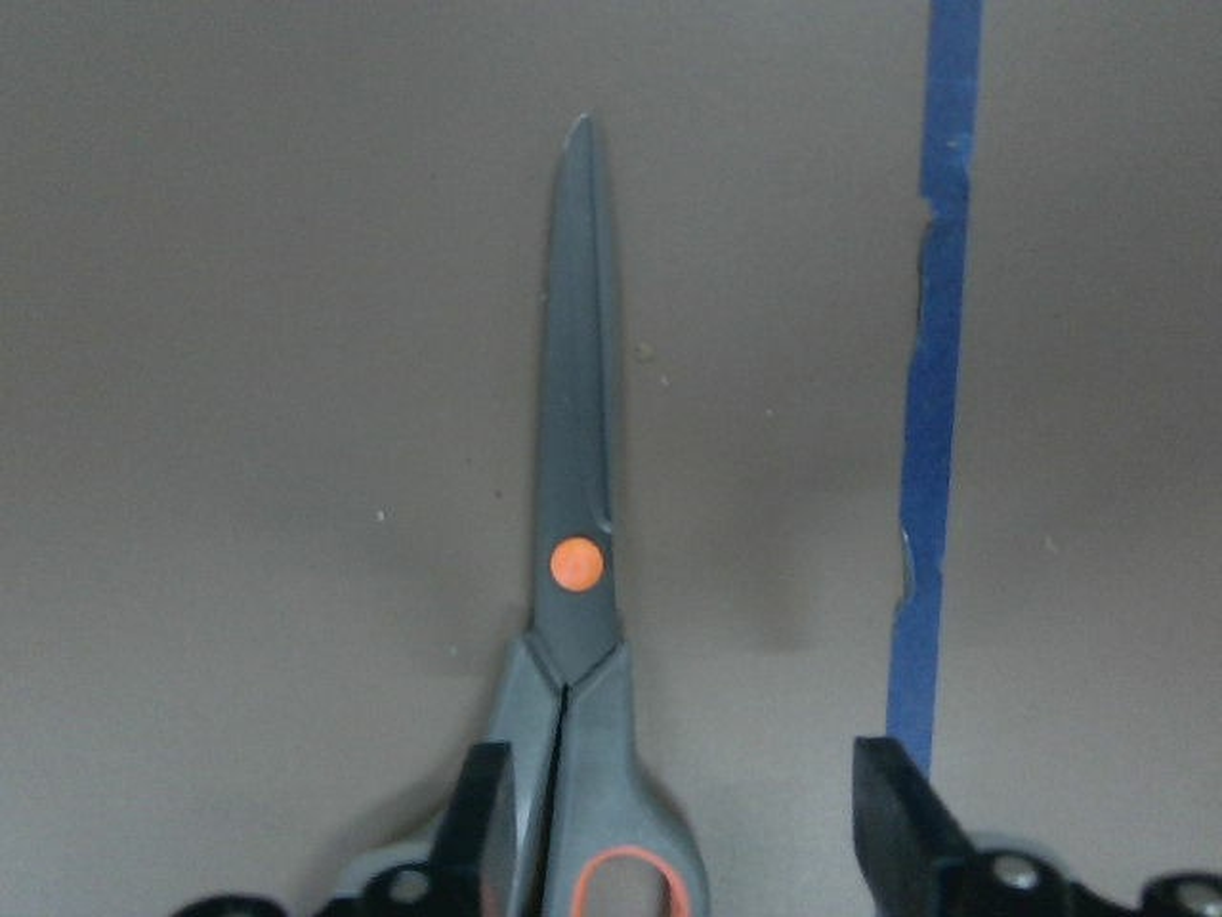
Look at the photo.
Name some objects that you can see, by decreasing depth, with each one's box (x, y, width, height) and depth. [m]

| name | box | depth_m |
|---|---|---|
| gray scissors | [321, 117, 387, 800] | 0.173 |
| blue tape strip | [888, 0, 93, 774] | 0.165 |

